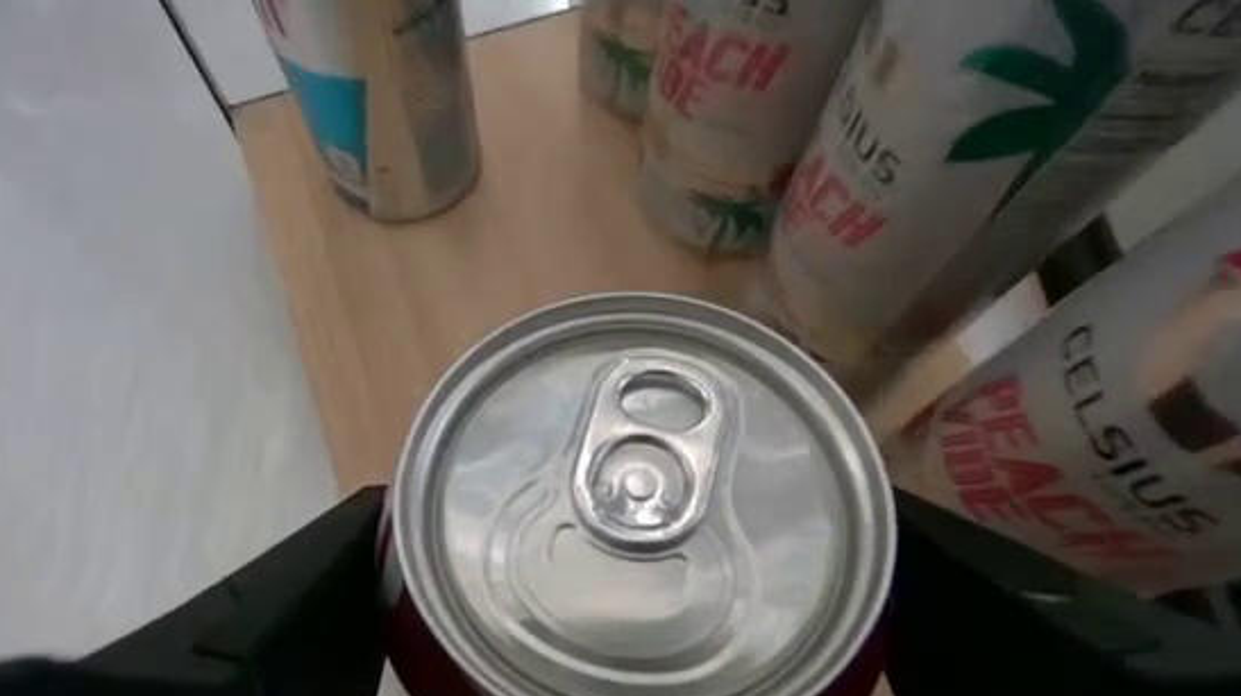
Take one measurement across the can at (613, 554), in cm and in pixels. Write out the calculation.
True size ≈ 5.4 cm
Edge pixels: (387, 550), (892, 559)
Size in pixels = √((892 - 387)² + (559 - 550)²) = 505 px
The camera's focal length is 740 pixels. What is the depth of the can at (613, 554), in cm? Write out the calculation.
Depth = focal length · true size / size in pixels = 740 · 5.4 / 505 = 7.9 cm
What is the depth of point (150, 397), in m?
0.27
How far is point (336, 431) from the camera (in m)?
0.22
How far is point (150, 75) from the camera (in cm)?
32.9
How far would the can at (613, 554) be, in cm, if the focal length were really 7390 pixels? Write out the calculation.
Depth = focal length · true size / size in pixels = 7390 · 5.4 / 505 = 79.0 cm
